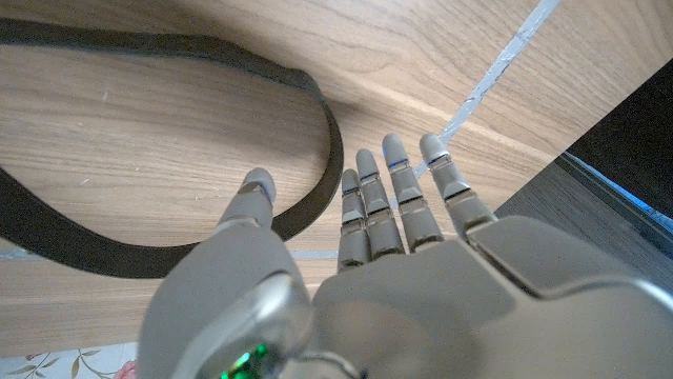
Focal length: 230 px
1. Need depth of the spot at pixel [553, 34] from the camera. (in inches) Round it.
8 in from the camera.
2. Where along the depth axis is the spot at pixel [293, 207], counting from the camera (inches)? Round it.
Its depth is about 11 in.
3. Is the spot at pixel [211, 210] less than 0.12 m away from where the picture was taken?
No.
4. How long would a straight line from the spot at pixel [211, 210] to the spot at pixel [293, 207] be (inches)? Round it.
3 in or so.
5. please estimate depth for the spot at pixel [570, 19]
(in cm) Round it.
I'd estimate 20 cm.
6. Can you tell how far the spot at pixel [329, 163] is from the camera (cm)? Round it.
Roughly 24 cm.
